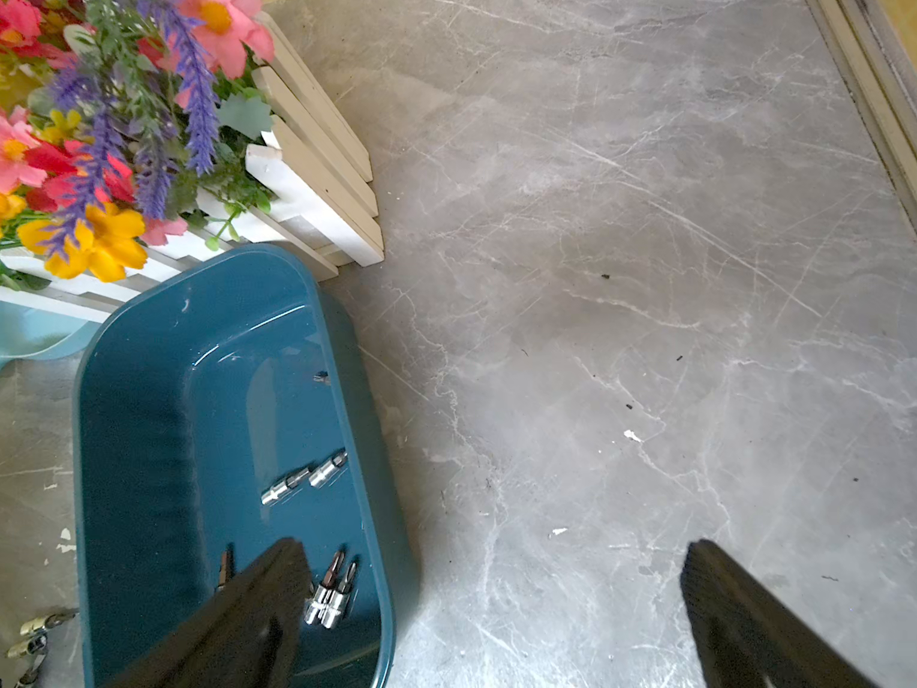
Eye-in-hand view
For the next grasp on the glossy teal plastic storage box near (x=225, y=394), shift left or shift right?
left
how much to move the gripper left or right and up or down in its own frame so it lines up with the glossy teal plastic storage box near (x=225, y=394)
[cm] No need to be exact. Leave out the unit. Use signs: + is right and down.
-20, 8
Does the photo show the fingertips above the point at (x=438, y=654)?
yes
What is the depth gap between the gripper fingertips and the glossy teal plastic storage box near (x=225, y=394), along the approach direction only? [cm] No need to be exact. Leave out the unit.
18
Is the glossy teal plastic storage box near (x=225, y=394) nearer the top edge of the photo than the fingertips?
yes
